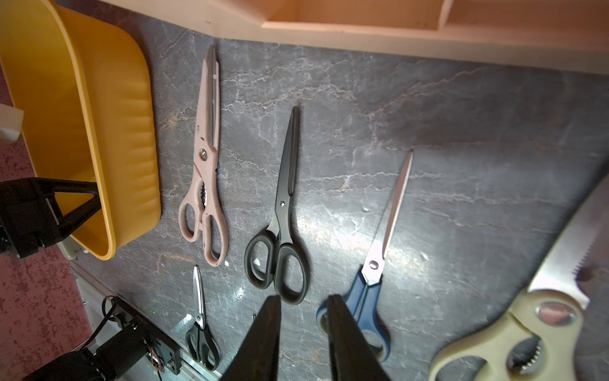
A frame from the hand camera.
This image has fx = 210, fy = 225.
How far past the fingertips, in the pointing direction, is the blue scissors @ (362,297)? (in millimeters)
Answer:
Approximately 59 mm.
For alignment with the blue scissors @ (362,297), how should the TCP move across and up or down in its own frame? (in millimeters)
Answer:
51 mm to the right and 68 mm down.
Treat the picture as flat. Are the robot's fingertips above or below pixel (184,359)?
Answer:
Above.
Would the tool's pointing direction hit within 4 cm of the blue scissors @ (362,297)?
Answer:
No.
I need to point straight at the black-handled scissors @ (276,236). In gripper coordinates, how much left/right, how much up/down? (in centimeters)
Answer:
2.5 cm to the left and 4.1 cm down.
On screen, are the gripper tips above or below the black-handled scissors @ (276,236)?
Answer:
Below.
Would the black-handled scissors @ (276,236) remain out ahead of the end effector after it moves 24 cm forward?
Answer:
No.
